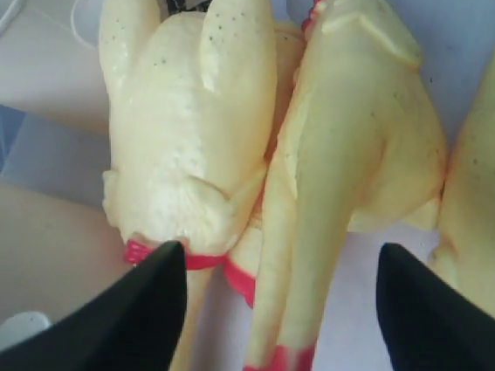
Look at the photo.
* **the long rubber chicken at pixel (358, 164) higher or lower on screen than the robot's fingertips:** Higher.
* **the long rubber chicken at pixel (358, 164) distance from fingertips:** 0.055 metres.
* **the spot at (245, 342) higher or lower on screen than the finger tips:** Lower.
